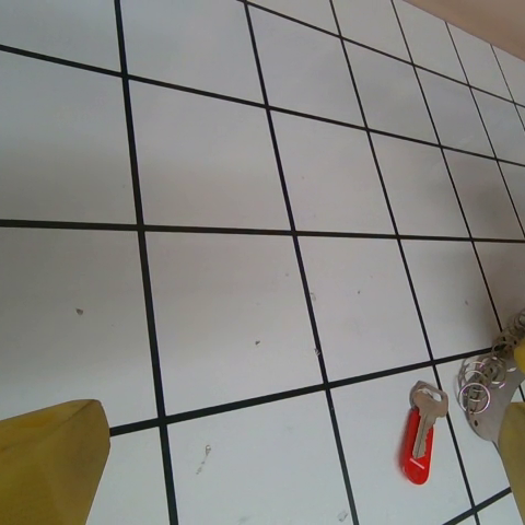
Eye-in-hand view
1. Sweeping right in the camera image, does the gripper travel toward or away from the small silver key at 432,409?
toward
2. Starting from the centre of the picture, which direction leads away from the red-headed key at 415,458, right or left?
left
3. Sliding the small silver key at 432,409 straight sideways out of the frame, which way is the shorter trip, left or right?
right
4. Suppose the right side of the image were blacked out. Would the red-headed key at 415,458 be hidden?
yes
